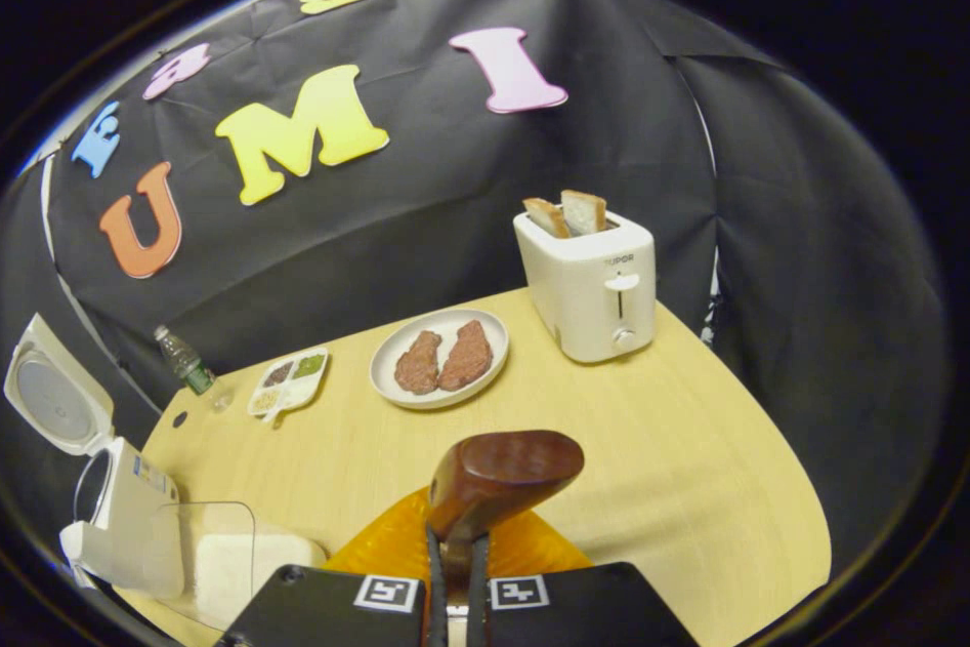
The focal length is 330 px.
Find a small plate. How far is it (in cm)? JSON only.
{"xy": [450, 319], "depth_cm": 55.2}
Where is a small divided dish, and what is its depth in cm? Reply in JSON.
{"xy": [290, 380], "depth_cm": 55.8}
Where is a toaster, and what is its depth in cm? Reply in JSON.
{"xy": [591, 273], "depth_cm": 30.5}
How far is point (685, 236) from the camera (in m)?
0.635
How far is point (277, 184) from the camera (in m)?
0.545
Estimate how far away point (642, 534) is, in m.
0.205
